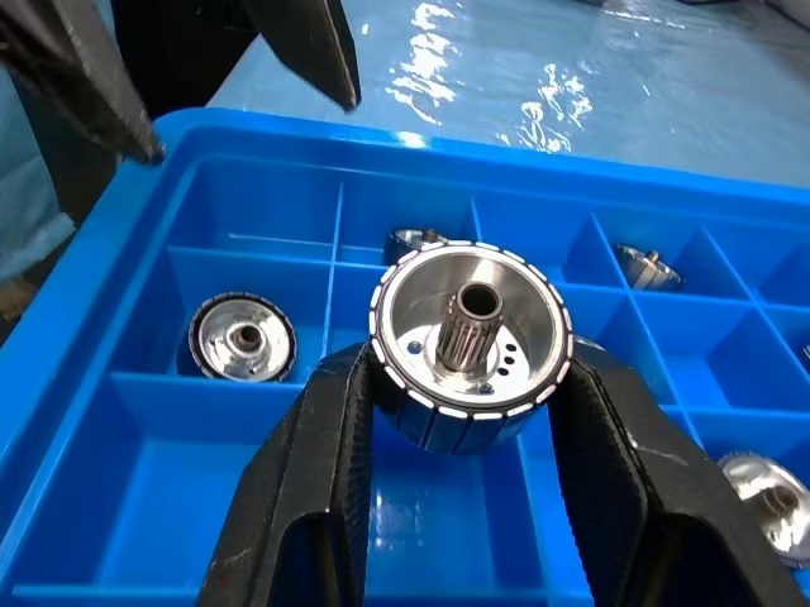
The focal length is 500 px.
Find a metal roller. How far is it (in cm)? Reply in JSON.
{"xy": [472, 342], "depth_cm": 8.3}
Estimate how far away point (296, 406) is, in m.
0.075
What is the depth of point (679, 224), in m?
0.217
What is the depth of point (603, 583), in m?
0.070
